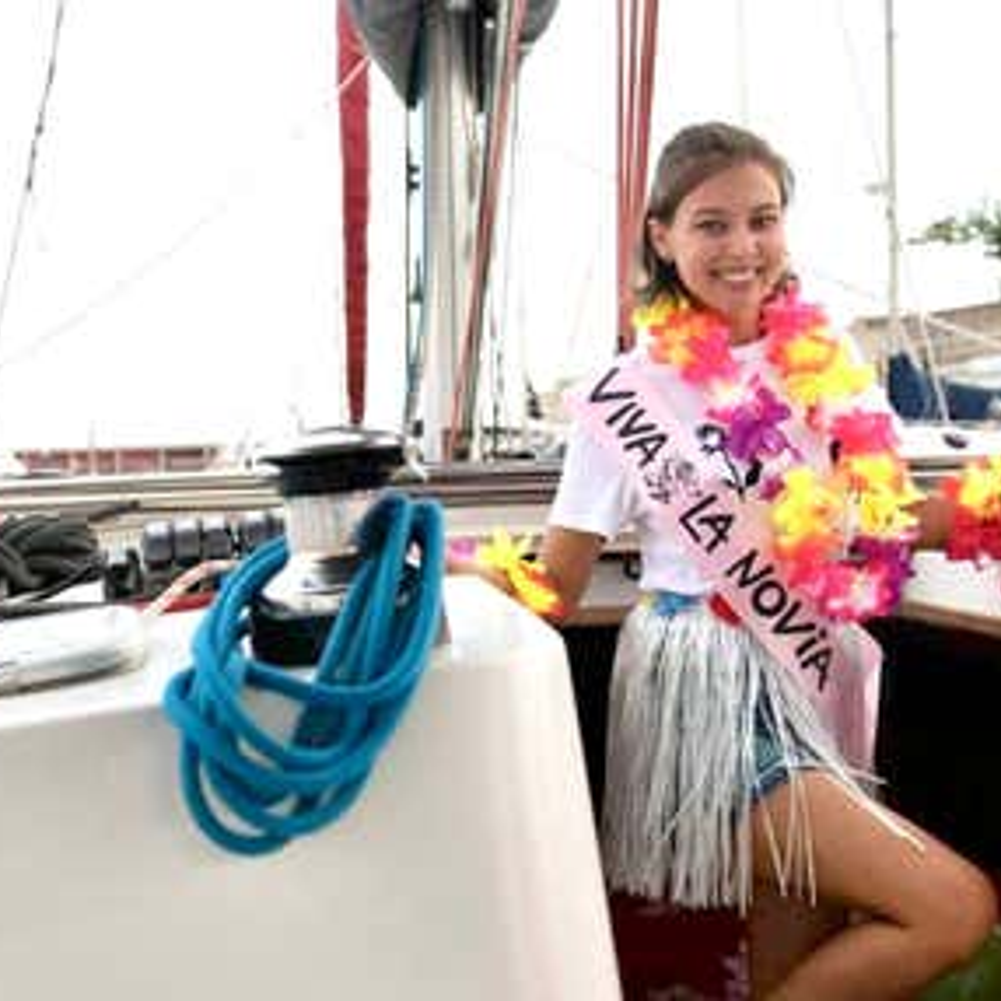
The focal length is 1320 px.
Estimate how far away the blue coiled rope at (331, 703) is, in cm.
71.2
